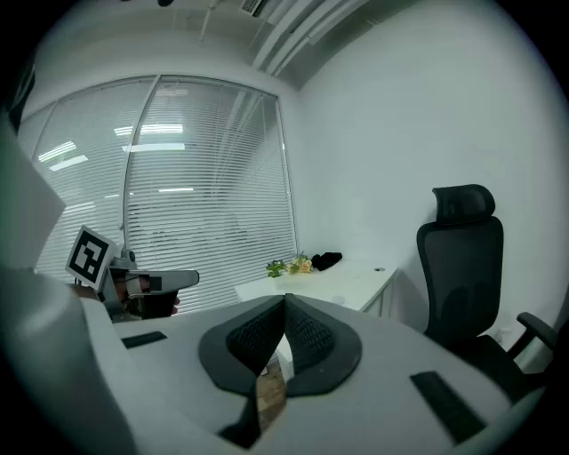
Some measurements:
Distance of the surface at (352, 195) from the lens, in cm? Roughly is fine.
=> 89
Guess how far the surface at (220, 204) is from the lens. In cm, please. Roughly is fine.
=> 75
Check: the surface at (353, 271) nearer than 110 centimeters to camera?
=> yes
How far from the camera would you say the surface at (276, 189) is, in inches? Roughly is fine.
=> 39
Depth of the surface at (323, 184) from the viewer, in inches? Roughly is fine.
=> 44
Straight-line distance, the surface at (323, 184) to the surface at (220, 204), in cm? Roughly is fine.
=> 84
